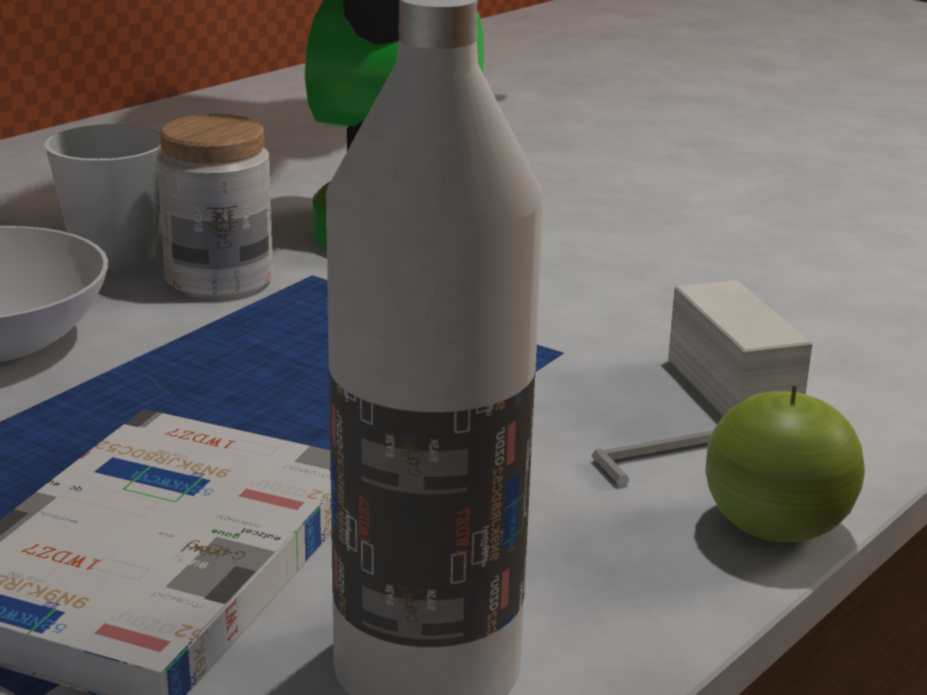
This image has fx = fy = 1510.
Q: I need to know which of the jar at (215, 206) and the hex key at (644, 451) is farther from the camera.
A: the jar
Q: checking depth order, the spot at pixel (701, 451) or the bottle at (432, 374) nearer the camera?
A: the bottle at (432, 374)
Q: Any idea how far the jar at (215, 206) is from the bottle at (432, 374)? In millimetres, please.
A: ~492 mm
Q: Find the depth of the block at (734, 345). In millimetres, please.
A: ~914 mm
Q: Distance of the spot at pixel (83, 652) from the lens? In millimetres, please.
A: ~677 mm
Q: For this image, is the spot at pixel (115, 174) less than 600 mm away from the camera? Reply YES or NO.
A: NO
